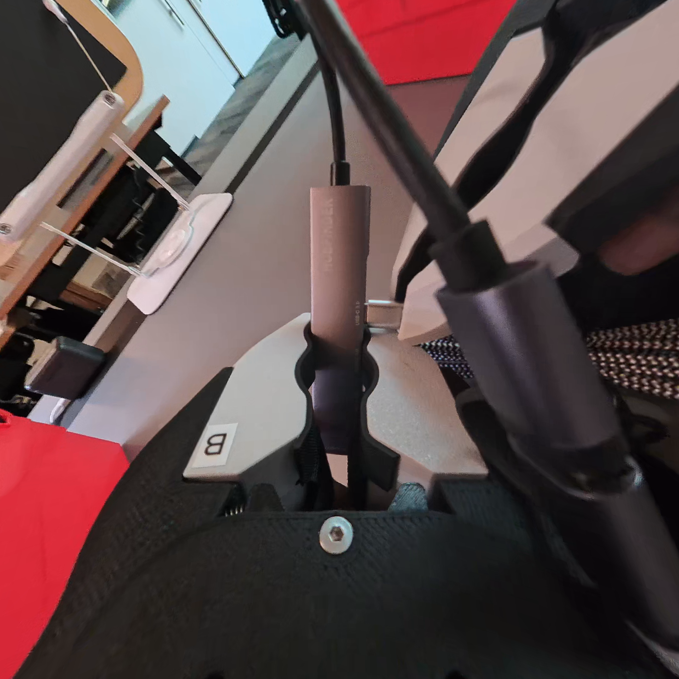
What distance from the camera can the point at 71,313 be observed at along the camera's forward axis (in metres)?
1.693

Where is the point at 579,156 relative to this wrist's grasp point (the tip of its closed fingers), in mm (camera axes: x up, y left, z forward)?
(27, -49, -87)

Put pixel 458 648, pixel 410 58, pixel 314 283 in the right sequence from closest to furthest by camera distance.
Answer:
pixel 458 648 < pixel 314 283 < pixel 410 58

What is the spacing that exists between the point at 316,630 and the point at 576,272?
0.096 metres

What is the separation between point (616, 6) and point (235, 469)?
143 mm

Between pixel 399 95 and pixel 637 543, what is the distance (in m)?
0.407

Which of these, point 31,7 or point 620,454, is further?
point 31,7

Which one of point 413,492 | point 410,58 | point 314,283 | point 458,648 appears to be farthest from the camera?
point 410,58

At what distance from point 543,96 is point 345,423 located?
0.121 metres

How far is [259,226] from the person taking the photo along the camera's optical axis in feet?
1.171

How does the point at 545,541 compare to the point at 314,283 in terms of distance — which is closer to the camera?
the point at 545,541

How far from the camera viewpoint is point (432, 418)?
76 millimetres

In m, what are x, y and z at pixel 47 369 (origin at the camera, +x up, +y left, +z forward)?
(-0.041, 0.395, 0.385)

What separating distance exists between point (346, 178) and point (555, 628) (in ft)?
0.380

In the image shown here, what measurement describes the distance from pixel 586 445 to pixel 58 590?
22.4 cm

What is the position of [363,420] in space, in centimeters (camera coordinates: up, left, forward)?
(-2.1, -0.6, 7.6)

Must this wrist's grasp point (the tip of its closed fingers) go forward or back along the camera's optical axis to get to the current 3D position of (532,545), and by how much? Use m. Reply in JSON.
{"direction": "back", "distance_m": 0.092}

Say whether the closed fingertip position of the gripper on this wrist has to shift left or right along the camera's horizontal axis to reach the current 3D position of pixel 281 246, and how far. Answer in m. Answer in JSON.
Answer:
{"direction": "left", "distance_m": 0.062}

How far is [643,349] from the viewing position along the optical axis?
0.370ft

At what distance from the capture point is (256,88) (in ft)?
11.458

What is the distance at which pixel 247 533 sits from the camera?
0.163 feet

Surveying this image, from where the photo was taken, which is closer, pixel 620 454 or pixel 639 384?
pixel 620 454

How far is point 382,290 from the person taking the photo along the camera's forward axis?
0.688 ft

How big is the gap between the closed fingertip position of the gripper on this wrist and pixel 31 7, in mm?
491

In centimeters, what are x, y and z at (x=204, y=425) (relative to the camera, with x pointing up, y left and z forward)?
(-2.2, 3.5, 7.4)

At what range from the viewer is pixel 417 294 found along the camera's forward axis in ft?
0.298

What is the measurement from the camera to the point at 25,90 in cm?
30.7
